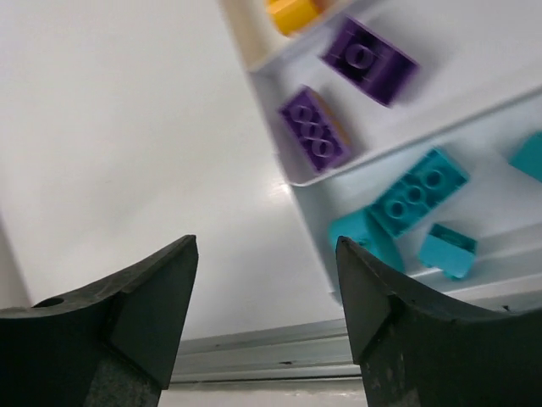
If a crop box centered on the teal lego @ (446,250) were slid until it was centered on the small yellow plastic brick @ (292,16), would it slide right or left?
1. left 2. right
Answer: 1
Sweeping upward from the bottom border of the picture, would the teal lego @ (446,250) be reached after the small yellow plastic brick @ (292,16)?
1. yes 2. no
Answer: 2
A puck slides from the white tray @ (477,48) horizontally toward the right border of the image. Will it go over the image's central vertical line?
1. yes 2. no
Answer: 2
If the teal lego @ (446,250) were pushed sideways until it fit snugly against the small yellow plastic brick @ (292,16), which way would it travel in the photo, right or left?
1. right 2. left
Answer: 2
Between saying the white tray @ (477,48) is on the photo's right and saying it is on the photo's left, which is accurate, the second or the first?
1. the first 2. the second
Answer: 1
